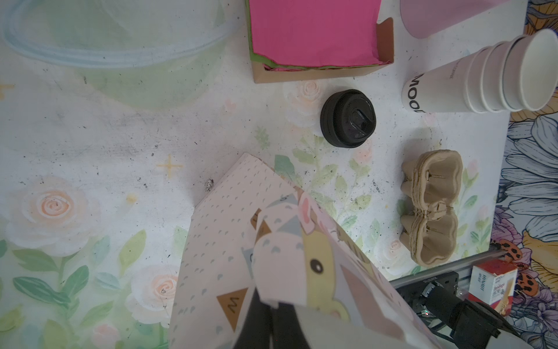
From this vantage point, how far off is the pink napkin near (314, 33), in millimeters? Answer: 269 mm.
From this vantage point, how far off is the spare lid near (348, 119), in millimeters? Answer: 310 mm.
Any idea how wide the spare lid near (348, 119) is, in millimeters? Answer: 92 mm.
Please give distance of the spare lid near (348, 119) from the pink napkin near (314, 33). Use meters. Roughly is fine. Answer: 0.13 m.
